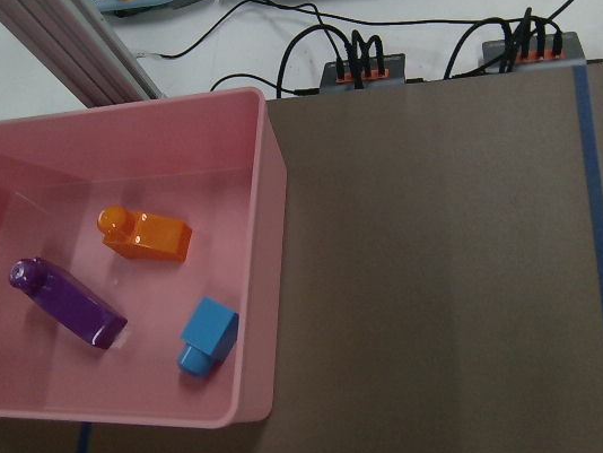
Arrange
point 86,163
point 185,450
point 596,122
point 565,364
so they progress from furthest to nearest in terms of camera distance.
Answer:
point 86,163, point 596,122, point 185,450, point 565,364

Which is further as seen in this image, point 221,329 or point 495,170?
point 495,170

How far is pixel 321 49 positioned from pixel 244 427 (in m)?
0.466

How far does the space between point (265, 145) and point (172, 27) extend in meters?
0.447

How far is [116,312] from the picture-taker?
452 mm

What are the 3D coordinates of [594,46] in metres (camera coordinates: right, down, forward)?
(0.310, -0.190, 0.567)

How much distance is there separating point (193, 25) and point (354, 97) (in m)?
0.357

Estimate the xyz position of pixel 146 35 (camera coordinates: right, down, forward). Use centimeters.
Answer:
(-22.4, -27.5, 75.0)

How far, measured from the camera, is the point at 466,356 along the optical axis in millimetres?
377

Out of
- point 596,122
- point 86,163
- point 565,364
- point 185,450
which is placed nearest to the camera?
point 565,364

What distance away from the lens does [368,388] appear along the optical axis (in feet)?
1.261

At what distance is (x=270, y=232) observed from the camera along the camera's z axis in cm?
39.8

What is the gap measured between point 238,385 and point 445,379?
0.157 meters

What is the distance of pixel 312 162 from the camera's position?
472mm

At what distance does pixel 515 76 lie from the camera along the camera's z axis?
457 millimetres

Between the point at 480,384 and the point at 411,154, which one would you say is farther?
the point at 411,154

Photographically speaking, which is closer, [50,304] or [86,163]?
[50,304]

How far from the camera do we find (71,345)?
0.456 m

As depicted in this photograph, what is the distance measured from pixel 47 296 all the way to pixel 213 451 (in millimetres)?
191

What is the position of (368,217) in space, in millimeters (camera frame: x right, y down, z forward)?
(56, -7, 438)

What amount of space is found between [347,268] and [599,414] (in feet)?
0.648

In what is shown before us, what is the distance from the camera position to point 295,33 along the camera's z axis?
68.2 cm

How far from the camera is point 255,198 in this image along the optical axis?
0.351 m
